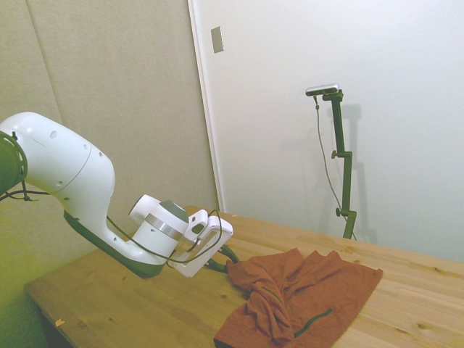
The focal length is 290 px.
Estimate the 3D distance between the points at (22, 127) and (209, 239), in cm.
49.9
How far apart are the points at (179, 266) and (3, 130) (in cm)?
53.5
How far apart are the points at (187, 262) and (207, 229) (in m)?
0.127
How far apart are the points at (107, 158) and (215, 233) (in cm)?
35.9
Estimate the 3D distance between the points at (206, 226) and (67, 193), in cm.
36.0
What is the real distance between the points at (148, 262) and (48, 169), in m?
0.282
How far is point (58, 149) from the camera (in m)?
0.445
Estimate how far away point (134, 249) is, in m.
0.614
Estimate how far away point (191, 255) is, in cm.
79.2
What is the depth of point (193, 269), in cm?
80.7
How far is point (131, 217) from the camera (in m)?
0.712
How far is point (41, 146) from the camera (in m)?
0.430
